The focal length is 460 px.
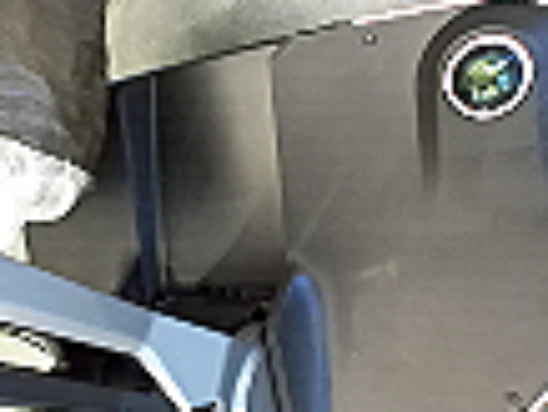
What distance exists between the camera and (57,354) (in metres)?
0.396

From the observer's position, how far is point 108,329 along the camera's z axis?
269 millimetres

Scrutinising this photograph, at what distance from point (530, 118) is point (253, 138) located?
0.827ft

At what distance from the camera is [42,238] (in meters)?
0.618

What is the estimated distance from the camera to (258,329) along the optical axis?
38.8cm

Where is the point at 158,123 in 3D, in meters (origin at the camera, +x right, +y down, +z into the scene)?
(-0.130, -0.094, 0.528)

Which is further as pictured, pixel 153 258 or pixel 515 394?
pixel 153 258

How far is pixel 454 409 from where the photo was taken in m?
0.339

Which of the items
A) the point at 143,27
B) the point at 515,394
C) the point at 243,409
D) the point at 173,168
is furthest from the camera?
the point at 143,27

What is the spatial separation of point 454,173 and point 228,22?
1.651 feet

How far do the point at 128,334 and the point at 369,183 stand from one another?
0.203 m

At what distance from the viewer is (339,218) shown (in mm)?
370

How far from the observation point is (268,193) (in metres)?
0.445

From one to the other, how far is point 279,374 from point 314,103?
0.227 meters

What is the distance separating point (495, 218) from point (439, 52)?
0.122 meters

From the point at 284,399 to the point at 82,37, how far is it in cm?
35.5

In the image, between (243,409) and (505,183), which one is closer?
(505,183)

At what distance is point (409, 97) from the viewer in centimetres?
32.7

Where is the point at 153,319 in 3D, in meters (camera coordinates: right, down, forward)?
(-0.077, 0.073, 0.298)

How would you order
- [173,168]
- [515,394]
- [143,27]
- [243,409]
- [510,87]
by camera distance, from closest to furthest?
[510,87] → [515,394] → [243,409] → [173,168] → [143,27]

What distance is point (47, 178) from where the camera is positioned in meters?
0.386

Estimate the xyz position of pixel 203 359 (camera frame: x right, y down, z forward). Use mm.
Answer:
(-53, 116, 344)

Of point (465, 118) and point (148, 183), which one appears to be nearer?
point (465, 118)
